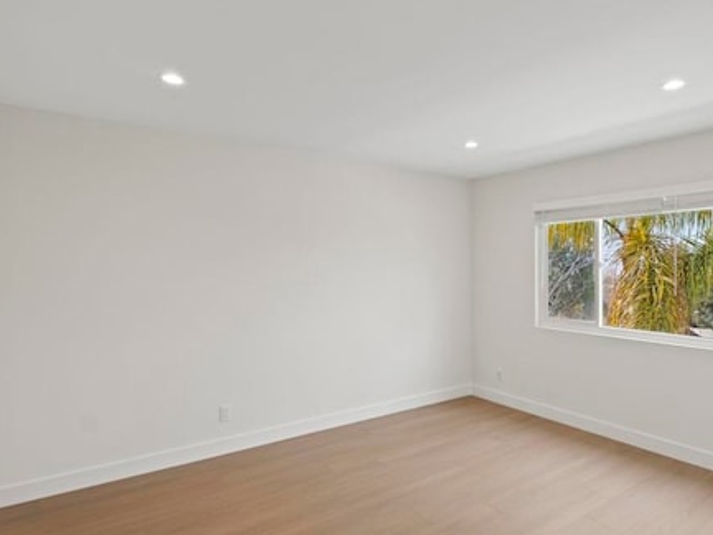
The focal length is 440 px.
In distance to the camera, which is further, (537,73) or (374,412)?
(374,412)

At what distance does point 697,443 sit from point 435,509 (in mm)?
2038

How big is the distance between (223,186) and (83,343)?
1.44 m

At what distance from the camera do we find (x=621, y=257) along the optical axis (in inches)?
144

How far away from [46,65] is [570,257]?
13.3ft

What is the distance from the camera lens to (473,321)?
16.2 ft

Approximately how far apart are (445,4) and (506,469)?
9.57 ft

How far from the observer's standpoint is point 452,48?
79.0 inches

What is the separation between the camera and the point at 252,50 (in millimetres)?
2155

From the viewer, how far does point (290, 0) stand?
1.74 meters

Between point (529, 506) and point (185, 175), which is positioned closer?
point (529, 506)

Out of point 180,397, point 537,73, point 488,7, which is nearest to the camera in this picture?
point 488,7

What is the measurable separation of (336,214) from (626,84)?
253 cm

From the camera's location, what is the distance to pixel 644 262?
3480 mm

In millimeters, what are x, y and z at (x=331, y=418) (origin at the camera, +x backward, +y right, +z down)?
(-4043, -193, 1374)

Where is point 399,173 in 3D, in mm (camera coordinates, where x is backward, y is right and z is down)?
(-4464, 465, -954)

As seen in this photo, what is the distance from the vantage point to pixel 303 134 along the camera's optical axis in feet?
11.4

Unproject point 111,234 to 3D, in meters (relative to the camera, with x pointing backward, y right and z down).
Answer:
(-3.27, -1.64, -0.22)

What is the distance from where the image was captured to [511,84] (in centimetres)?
236

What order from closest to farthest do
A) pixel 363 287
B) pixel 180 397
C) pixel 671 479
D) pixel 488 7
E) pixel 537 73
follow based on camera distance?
pixel 488 7, pixel 537 73, pixel 671 479, pixel 180 397, pixel 363 287

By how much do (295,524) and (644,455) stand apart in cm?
262

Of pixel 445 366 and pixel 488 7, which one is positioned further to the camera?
pixel 445 366

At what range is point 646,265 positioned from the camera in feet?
11.4
